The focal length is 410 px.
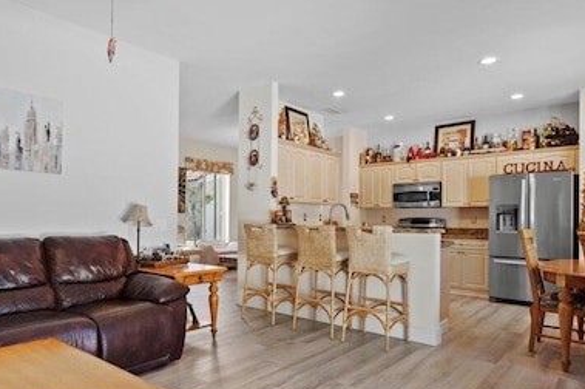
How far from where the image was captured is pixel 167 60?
4.32m

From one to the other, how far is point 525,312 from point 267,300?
3213 millimetres

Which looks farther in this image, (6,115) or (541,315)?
(541,315)

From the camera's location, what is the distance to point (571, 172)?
5875mm

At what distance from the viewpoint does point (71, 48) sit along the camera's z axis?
3479 mm

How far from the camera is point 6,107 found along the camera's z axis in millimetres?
3000

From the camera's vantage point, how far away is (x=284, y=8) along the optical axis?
3396 mm

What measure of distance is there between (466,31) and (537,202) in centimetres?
303

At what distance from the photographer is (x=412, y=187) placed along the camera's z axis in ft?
23.7

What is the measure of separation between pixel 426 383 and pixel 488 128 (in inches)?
201

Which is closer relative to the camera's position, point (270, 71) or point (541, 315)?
point (541, 315)

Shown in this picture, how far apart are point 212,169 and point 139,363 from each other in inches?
246

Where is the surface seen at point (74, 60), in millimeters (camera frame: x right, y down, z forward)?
(-1969, -1202, 3498)

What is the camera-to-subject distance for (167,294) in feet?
9.86

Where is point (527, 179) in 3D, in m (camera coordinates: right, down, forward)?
(3.06, -0.17, 6.07)

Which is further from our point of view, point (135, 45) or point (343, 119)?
point (343, 119)

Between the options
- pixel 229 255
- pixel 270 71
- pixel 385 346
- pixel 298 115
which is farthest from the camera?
pixel 229 255

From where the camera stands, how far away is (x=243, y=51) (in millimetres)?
4199

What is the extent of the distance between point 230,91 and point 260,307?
9.46 ft

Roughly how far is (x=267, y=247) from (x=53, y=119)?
8.06ft

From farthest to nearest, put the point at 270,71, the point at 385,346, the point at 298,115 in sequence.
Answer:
the point at 298,115
the point at 270,71
the point at 385,346

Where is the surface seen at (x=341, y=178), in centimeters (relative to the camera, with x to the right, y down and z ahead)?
(79, -26, 731)

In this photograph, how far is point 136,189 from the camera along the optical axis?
13.0 feet
